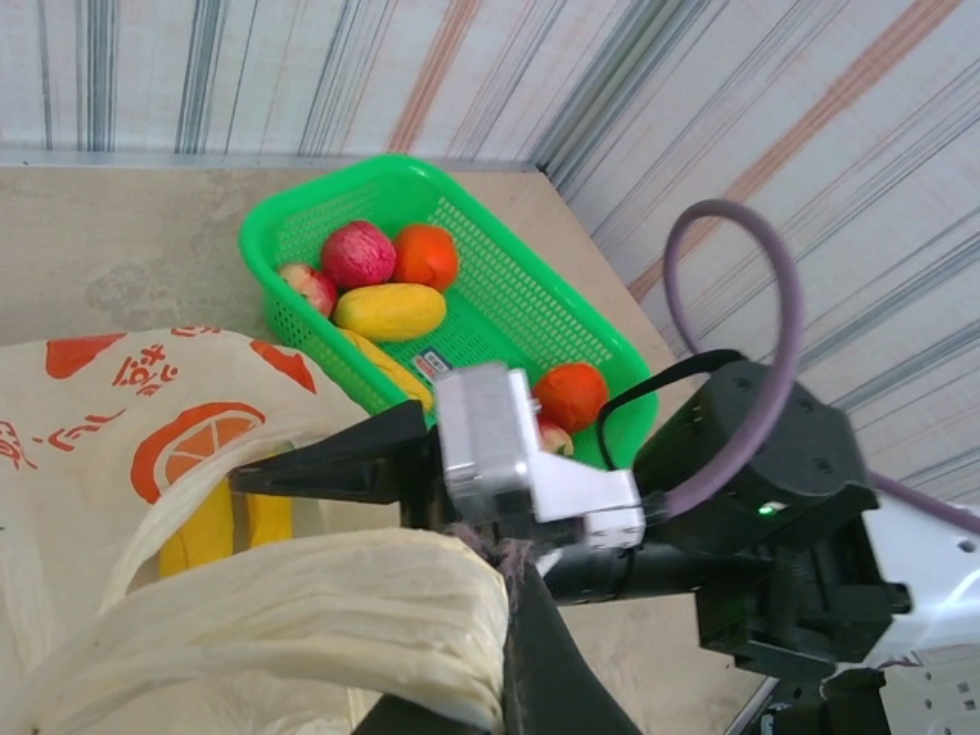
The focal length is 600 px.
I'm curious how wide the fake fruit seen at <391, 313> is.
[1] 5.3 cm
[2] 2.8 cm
[1] 5.3 cm
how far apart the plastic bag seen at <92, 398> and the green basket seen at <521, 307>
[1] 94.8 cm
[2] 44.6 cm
[2] 44.6 cm
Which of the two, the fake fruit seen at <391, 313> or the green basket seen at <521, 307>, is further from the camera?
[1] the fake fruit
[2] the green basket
[2] the green basket
